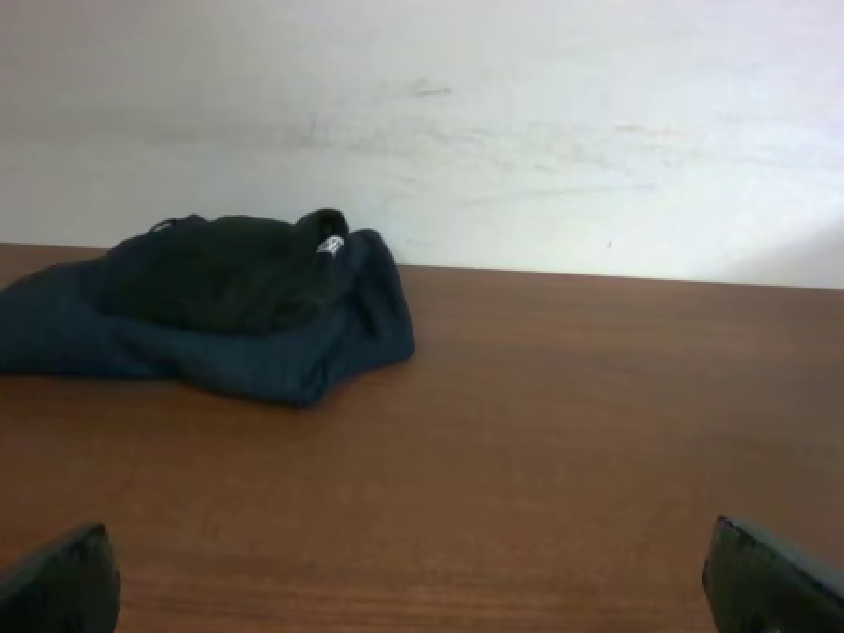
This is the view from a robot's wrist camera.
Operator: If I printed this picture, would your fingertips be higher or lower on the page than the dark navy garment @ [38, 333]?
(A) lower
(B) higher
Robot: A
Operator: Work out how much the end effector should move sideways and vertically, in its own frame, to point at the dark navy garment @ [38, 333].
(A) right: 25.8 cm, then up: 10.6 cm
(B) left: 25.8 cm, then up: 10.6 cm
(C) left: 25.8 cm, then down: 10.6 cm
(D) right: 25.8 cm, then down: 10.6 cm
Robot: C
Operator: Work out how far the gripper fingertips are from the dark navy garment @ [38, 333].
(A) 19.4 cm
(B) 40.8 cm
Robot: B
